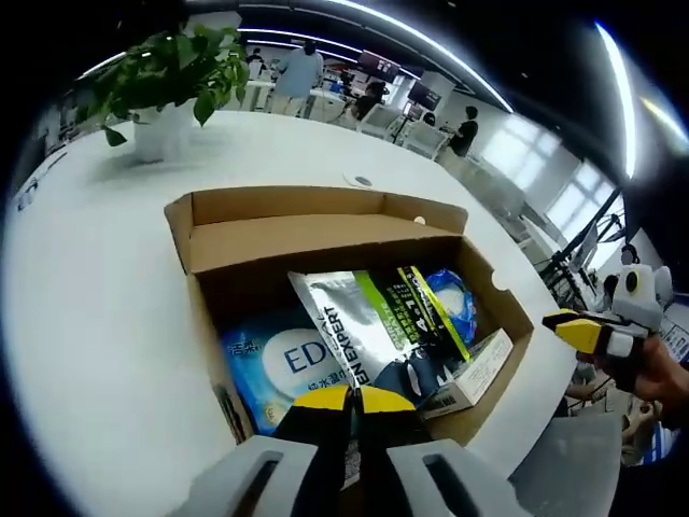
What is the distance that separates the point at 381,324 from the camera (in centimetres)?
15.6

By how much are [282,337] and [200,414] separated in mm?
96

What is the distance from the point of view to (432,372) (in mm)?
151

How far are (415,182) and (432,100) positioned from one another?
3.212 m

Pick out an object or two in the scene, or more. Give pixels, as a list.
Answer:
- white desk (97, 312)

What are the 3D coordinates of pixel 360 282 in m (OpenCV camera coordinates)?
(0.004, 0.002, 0.170)

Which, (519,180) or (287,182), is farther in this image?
(519,180)

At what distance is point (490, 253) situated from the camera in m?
0.522

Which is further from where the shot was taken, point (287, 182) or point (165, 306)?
point (287, 182)

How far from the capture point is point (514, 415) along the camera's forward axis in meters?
0.220

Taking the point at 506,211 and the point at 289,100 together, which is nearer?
the point at 289,100

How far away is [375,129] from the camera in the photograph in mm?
2210

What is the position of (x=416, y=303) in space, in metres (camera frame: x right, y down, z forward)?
(0.051, 0.019, 0.186)

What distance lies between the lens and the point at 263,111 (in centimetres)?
221.5

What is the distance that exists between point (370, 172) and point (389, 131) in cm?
237.6

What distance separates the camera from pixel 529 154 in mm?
2936

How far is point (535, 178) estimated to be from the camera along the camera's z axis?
2977mm

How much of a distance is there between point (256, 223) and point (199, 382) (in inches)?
6.51
